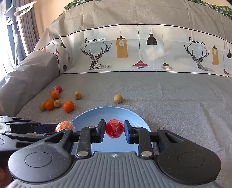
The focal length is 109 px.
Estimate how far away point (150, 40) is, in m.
0.51
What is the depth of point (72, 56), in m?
0.61
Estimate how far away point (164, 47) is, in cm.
50.4
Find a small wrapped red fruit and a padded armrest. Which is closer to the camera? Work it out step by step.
Small wrapped red fruit: pixel (114, 128), depth ~ 12.7 cm
Padded armrest: pixel (29, 75), depth ~ 34.4 cm
Depths: 12.7 < 34.4
Closer to the camera: small wrapped red fruit
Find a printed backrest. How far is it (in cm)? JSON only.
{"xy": [130, 50], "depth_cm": 55.3}
